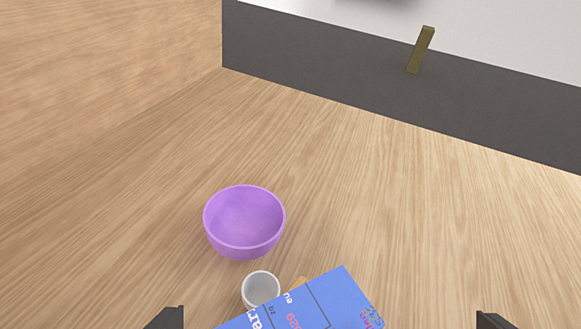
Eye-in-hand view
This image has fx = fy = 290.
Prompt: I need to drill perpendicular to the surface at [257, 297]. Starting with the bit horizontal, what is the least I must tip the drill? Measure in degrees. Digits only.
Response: 90

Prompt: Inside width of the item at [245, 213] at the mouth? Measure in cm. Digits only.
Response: 12.2

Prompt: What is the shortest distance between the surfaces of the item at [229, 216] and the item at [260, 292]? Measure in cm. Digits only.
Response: 3.3

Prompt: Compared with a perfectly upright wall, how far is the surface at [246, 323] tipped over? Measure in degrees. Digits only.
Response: 90

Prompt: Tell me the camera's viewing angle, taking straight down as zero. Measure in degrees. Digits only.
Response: 50

